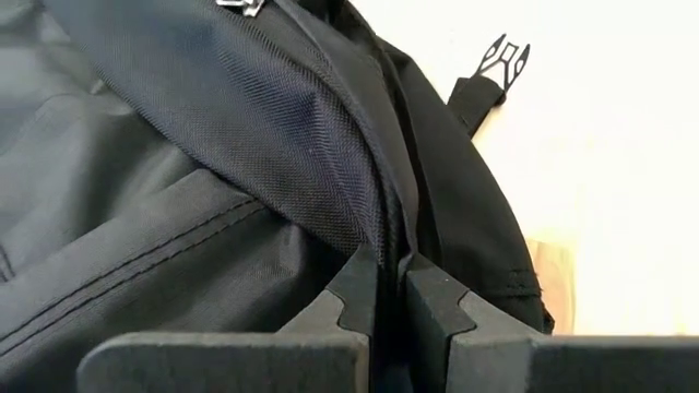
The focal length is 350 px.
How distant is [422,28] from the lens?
250 millimetres

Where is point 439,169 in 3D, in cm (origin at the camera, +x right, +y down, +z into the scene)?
(3.7, -1.3, 15.2)

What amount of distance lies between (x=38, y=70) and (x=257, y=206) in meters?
0.137

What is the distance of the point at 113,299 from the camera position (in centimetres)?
10.3

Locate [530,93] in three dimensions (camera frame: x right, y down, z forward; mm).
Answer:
(109, -65, 216)

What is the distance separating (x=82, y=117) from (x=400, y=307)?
0.481 ft

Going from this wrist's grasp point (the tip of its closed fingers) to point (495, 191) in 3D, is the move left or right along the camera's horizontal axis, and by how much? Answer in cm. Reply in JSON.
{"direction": "right", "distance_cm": 5.2}

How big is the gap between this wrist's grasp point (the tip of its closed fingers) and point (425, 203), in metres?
0.036

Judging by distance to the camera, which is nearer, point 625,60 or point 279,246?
point 279,246

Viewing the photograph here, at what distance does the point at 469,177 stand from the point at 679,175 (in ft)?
0.409

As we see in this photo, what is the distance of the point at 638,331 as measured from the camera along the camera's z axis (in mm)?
154

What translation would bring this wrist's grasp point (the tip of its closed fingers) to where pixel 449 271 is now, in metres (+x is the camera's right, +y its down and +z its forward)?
(0.026, 0.007, 0.020)

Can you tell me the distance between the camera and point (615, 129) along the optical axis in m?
0.199

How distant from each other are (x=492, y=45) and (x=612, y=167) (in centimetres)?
10.9

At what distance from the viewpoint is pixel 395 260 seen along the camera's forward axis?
9.1cm

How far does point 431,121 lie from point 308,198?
3.09 inches

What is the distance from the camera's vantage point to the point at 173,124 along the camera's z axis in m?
0.139

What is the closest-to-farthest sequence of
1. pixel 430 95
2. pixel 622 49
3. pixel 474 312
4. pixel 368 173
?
1. pixel 474 312
2. pixel 368 173
3. pixel 430 95
4. pixel 622 49

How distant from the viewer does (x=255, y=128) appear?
4.97 inches

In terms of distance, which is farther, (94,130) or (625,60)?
(625,60)

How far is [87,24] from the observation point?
159mm

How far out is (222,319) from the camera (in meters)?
0.107

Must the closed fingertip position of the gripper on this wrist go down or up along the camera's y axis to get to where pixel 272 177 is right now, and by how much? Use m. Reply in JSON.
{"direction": "up", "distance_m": 0.027}

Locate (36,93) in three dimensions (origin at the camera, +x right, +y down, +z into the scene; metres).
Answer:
(-0.141, -0.048, 0.157)

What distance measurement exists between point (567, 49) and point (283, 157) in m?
0.213

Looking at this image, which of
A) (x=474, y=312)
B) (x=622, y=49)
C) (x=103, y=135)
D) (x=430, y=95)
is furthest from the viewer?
(x=622, y=49)
